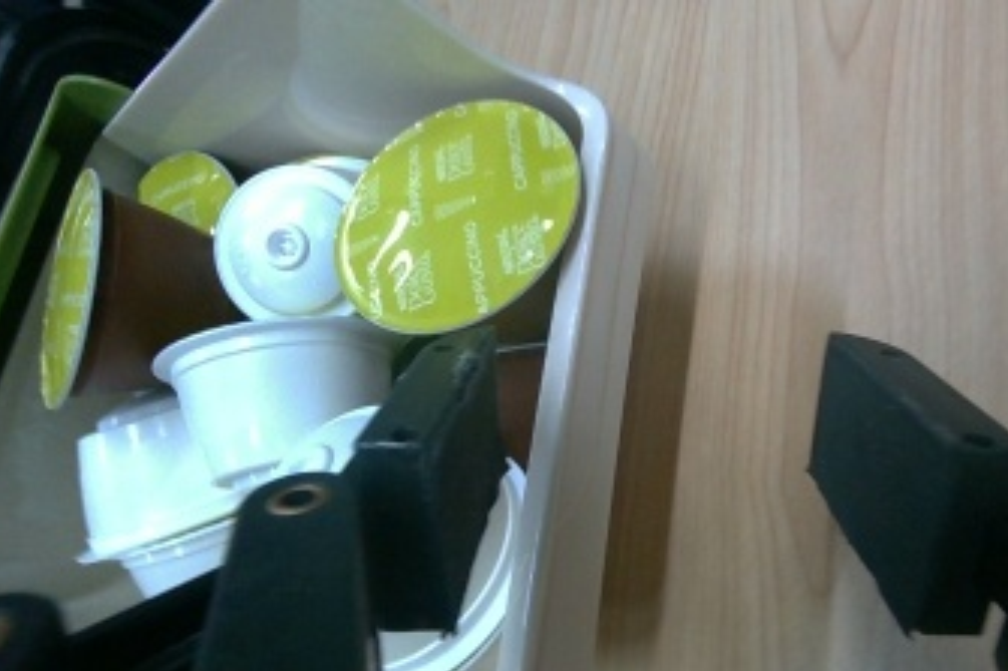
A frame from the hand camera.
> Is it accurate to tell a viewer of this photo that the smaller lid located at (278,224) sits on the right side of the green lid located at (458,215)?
no
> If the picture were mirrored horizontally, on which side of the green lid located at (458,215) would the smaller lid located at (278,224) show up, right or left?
right
